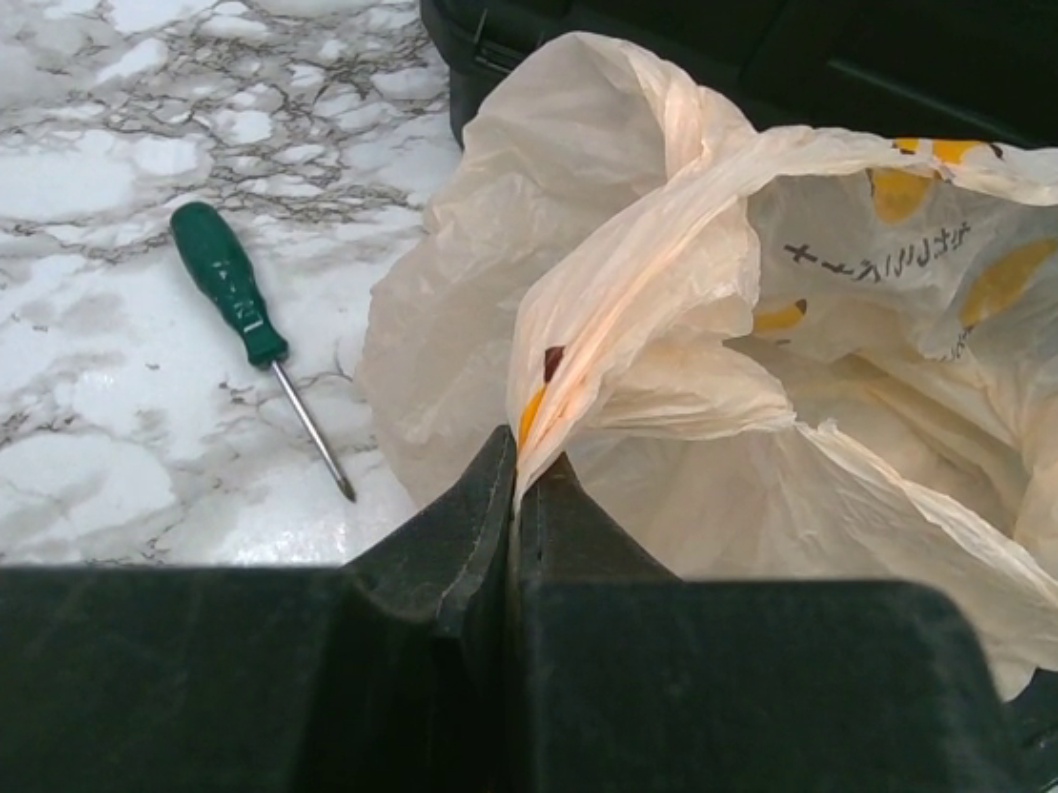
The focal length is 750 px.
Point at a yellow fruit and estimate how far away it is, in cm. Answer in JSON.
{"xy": [1003, 281], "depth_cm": 28.2}
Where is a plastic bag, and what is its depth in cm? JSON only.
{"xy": [816, 353], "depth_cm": 32.7}
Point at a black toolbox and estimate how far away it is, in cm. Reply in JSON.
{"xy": [893, 10], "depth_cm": 25.8}
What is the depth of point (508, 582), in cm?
8.4
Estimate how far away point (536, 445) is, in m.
0.117
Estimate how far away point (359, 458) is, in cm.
34.7
